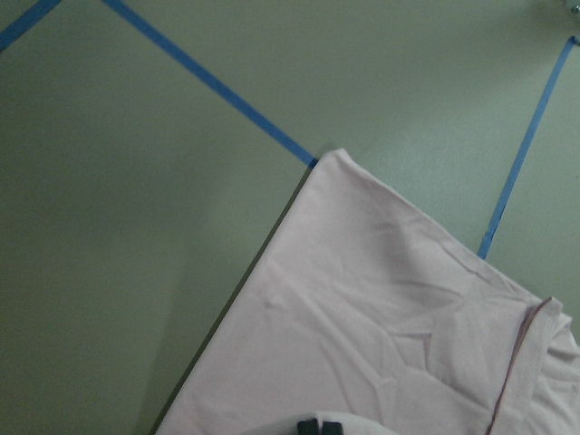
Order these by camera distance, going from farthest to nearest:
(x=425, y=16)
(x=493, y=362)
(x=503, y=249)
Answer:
(x=425, y=16)
(x=503, y=249)
(x=493, y=362)

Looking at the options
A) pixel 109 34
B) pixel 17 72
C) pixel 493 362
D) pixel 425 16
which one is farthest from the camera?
pixel 425 16

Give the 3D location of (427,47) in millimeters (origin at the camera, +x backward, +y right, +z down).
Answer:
(-416, 135, -170)

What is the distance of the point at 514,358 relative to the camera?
1.230 feet

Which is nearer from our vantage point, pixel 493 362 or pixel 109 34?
pixel 109 34

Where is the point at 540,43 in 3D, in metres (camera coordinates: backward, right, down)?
(-0.478, 0.285, -0.202)

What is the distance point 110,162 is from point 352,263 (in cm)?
19.6

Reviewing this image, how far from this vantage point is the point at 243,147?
32.8 cm

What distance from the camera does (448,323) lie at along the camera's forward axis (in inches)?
14.07

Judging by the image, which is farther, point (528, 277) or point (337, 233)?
point (528, 277)

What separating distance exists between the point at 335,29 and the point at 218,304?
0.26 meters

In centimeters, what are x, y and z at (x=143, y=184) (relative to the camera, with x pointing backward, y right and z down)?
(-29.8, -10.4, -2.5)

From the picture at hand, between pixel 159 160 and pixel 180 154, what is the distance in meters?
0.02

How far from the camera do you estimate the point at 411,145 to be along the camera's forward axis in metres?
0.39

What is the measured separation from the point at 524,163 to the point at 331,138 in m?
0.22

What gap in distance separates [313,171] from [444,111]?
0.16m

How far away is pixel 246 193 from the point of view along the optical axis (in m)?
0.32

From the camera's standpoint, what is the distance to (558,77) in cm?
47.6

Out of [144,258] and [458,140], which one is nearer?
[144,258]

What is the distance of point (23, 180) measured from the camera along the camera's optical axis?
0.27m

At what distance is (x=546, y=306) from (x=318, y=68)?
30.8 centimetres

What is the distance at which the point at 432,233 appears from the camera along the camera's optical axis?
1.218 feet

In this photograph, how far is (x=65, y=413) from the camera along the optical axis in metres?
0.25
